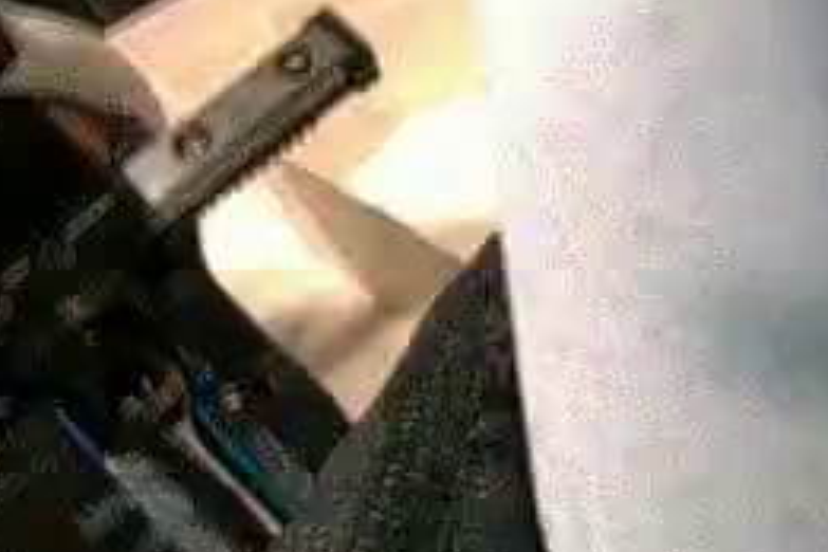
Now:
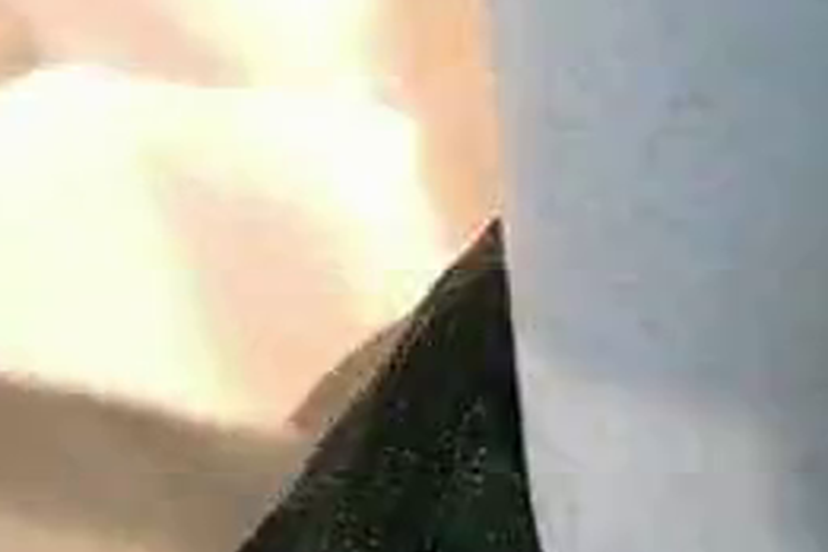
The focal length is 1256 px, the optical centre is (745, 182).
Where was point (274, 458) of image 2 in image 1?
hidden
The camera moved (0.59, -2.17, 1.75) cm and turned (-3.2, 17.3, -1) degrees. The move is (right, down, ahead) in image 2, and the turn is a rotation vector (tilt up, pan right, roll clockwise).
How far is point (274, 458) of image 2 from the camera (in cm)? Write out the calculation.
Match in image 1: hidden, so can't triangulate
Depth: about 17.2 cm
